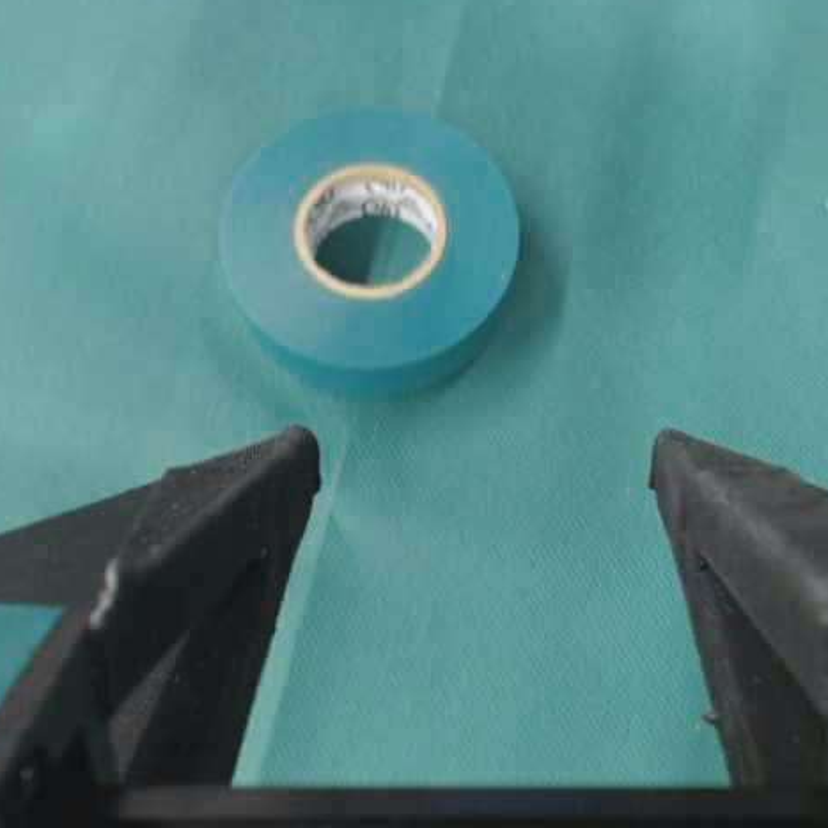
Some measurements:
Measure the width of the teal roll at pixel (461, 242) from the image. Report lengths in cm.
approximately 7.1cm
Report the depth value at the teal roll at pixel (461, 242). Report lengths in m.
approximately 0.279m
